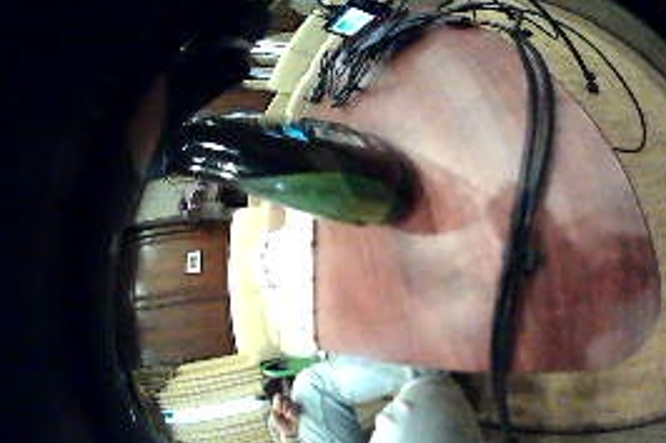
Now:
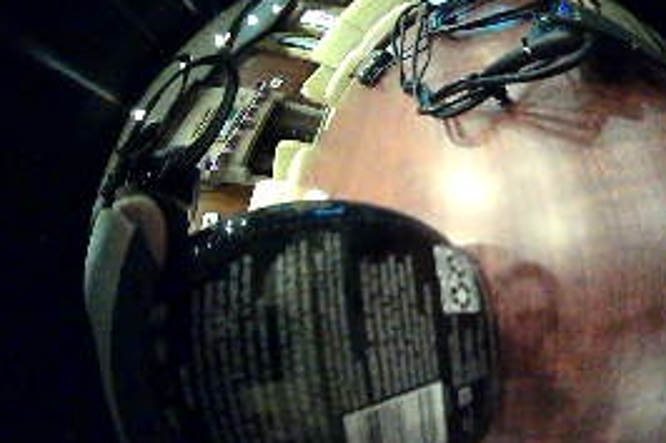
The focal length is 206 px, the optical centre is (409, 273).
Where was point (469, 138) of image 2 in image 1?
[351, 109]
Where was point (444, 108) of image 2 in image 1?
[338, 100]
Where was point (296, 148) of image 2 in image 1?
hidden
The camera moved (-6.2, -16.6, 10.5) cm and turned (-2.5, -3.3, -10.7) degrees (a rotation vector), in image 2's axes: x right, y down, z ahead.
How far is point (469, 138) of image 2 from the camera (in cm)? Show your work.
Same point in image 1: (351, 109)
Lens distortion: too large to triangulate
Depth ≈ 10.8 cm
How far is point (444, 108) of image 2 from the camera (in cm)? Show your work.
Same point in image 1: (338, 100)
Lens distortion: too large to triangulate
Depth ≈ 9.8 cm
